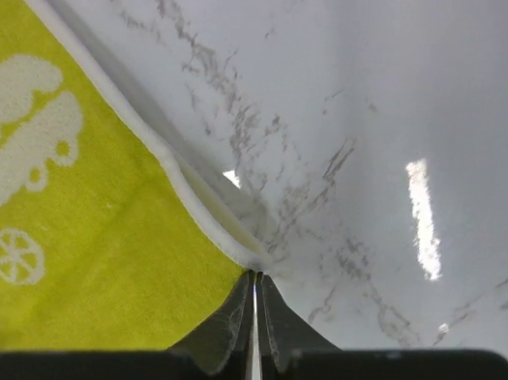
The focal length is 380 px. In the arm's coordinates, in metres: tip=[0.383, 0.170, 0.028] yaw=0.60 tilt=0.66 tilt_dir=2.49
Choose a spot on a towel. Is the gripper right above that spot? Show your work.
Towel: at (81, 251)
Where the gripper would land: (262, 271)
Error right in the picture ≈ -0.086 m
Error up in the picture ≈ 0.005 m
Picture right, in the arm's axes = (cos(yaw), sin(yaw)) = (cos(0.60), sin(0.60)) = (0.825, 0.565)
Picture up, in the arm's axes = (-sin(yaw), cos(yaw)) = (-0.565, 0.825)
Move = error right × picture right + error up × picture up = -0.086 × (0.825, 0.565) + 0.005 × (-0.565, 0.825) = (-0.074, -0.044) m
Target = tip + move = (0.383, 0.170) + (-0.074, -0.044) = (0.309, 0.126) m
Length of the move = √((-0.074)² + (-0.044)²) = 0.086 m
Lined up (within 0.02 m)? 0.086 ≥ 0.02, so no
